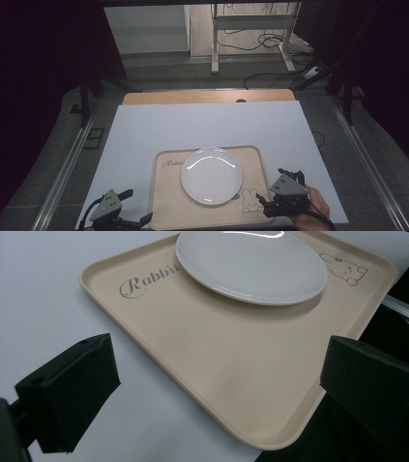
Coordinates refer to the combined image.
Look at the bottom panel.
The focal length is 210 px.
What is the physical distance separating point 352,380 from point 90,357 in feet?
0.305

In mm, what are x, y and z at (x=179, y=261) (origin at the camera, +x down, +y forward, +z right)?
(-116, 282, -35)

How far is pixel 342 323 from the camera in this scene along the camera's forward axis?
9.61 inches

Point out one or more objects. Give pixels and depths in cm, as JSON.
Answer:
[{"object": "white table cover", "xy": [42, 293], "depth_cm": 22.6}]

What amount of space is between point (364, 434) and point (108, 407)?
0.662 feet

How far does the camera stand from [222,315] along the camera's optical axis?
0.754 feet

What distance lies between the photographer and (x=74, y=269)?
0.843 feet

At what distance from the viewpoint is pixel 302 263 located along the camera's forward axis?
0.302 meters

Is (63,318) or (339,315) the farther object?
(339,315)

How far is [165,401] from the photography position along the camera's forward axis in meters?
0.169

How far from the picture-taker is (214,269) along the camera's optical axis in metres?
0.276

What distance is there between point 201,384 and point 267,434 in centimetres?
6.4

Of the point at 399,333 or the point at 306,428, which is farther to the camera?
the point at 399,333

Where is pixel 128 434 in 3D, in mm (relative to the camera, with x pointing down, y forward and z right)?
(64, 151, -56)

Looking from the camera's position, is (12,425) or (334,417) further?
(334,417)

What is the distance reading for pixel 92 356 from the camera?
7.3 centimetres

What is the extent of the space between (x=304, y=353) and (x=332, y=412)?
61 mm

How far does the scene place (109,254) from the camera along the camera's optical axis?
28.2cm
